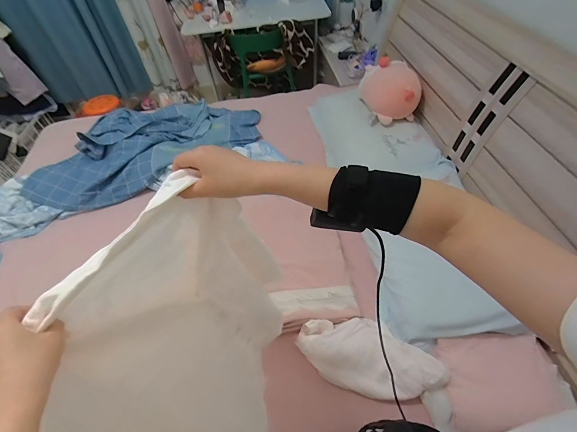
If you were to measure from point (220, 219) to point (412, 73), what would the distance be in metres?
1.255

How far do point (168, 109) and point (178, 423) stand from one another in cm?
161.4

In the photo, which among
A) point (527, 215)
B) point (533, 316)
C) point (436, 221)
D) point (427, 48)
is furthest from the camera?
point (427, 48)

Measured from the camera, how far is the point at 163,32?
91.80 inches

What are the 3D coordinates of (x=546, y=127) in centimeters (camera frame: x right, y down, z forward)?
(68.1, -23.4, 79.3)

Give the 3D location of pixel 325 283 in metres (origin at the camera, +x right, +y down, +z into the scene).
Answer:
(0.142, 0.256, 1.141)

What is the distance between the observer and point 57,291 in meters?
0.302

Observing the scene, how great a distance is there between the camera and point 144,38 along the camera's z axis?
2311 mm

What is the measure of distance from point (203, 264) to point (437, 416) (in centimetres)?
74.4

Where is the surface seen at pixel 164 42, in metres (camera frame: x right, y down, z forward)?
(-0.983, -1.382, 2.388)

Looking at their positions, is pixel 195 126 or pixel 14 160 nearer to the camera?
pixel 195 126

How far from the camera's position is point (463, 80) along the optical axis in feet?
3.661

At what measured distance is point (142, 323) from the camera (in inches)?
16.01

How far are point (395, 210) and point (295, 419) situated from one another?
72.0 cm

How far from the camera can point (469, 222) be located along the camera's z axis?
0.287m

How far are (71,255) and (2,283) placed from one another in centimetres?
24.7

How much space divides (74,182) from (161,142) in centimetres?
42.6

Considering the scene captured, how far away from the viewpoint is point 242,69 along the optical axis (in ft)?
7.172

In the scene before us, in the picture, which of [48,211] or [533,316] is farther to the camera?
[48,211]

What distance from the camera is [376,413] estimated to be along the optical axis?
770 mm

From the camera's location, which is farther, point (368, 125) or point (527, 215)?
point (368, 125)

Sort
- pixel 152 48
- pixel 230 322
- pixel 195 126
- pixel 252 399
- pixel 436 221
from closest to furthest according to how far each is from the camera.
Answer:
pixel 436 221 < pixel 230 322 < pixel 252 399 < pixel 195 126 < pixel 152 48

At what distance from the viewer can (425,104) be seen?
131.5cm
